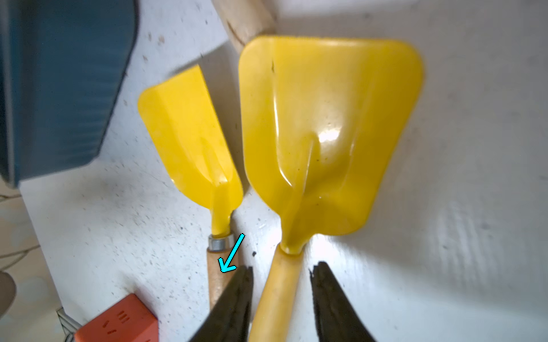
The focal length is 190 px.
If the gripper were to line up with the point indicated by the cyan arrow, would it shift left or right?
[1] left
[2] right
[1]

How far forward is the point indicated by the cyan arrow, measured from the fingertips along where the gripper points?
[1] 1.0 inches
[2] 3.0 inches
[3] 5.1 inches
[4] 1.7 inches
[1]

